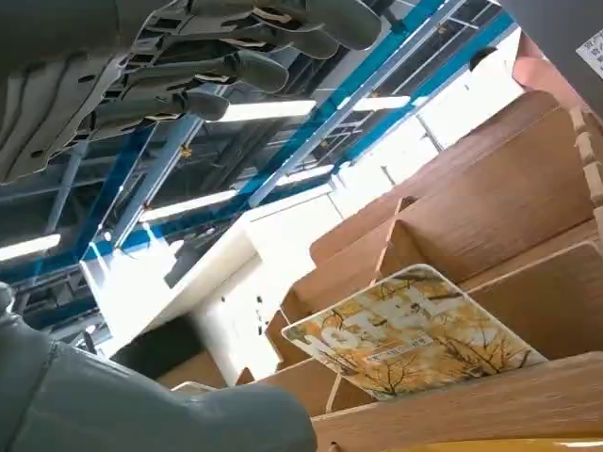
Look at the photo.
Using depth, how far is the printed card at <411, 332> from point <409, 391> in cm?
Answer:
approximately 3.0 cm
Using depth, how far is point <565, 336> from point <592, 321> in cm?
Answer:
approximately 0.8 cm
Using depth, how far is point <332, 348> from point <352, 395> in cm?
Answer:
approximately 4.8 cm
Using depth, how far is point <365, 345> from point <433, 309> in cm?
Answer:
approximately 2.5 cm
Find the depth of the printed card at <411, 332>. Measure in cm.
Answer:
approximately 10.1 cm
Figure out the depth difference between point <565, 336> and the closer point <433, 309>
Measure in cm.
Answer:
approximately 2.0 cm
